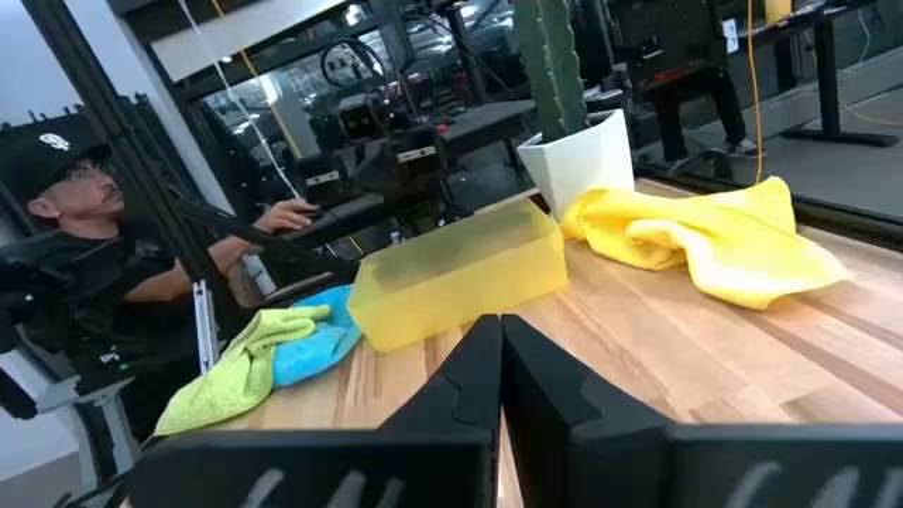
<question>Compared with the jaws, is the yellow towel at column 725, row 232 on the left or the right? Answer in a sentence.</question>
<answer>To center on the yellow towel at column 725, row 232, the arm must translate right.</answer>
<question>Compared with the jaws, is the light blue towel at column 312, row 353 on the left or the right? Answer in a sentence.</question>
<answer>To center on the light blue towel at column 312, row 353, the arm must translate left.</answer>
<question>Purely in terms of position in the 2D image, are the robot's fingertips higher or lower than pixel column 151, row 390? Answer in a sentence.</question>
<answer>In the 2D image, the robot's fingertips appear higher than pixel column 151, row 390.</answer>
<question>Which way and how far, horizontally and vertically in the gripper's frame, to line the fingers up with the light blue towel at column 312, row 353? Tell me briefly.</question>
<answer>Shift 17.4 cm to the left and 22.3 cm down.</answer>
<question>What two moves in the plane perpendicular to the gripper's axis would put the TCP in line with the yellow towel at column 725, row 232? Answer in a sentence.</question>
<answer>Move the gripper 24.5 cm to the right and 7.8 cm down.</answer>
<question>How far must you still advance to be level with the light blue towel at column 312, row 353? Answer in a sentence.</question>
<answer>Along the gripper's pointing direction, the light blue towel at column 312, row 353 lies ahead of the fingertips by 33.9 cm.</answer>
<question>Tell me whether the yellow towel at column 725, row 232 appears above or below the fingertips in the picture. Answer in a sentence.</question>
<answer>In the picture, the yellow towel at column 725, row 232 is above the fingertips.</answer>
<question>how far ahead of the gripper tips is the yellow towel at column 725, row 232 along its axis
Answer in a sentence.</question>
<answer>Moving straight along its axis, the tool tip reaches the level of the yellow towel at column 725, row 232 after 32.6 cm.</answer>
